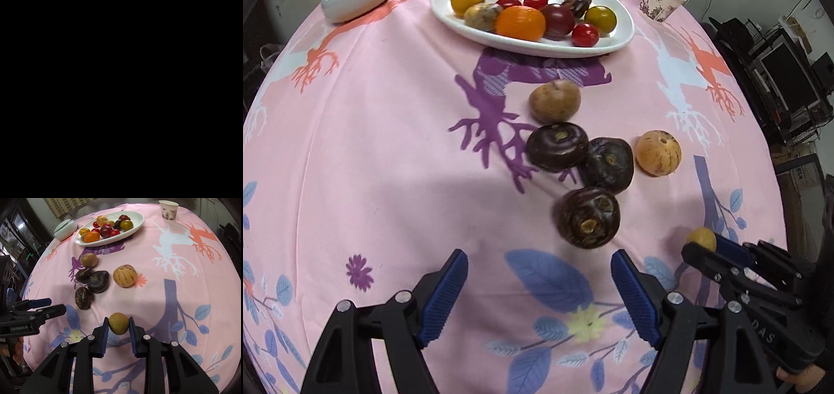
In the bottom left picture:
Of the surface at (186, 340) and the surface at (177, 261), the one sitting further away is the surface at (177, 261).
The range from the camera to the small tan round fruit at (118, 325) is 11 cm.
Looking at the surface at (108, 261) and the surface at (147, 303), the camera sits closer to the surface at (147, 303).
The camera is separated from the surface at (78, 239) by 26 cm.
